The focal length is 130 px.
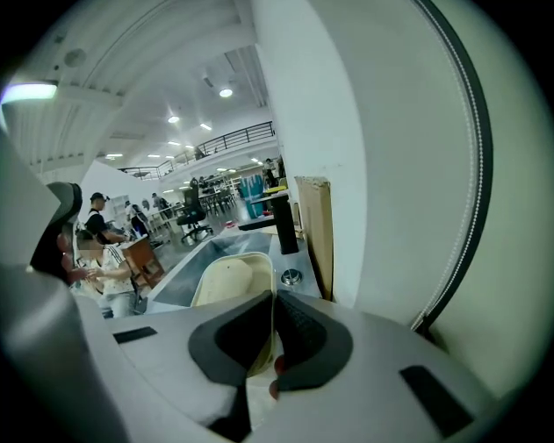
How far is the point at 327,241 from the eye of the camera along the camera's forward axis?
23.0 cm

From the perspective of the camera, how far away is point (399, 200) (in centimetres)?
9.2

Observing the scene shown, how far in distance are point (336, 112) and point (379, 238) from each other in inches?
5.29

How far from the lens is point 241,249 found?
650 mm

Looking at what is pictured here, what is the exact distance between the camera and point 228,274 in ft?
0.44

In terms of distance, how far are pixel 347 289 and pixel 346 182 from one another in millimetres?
158

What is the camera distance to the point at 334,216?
0.634ft

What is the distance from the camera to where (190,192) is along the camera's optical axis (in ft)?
7.84

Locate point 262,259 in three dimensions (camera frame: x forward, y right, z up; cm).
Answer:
(14.0, -1.5, -4.1)

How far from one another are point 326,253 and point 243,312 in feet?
0.69

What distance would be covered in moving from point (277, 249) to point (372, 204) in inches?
14.26

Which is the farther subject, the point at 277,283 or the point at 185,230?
the point at 185,230

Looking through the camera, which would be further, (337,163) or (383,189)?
(337,163)

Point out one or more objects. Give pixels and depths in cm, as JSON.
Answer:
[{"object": "dish", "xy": [226, 280], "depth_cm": 12.9}]

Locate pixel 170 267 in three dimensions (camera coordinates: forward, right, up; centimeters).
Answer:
(176.4, -173.6, -74.7)

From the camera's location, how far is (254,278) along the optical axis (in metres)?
0.14

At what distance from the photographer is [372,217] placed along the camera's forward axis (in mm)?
104

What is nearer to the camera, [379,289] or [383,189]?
[383,189]
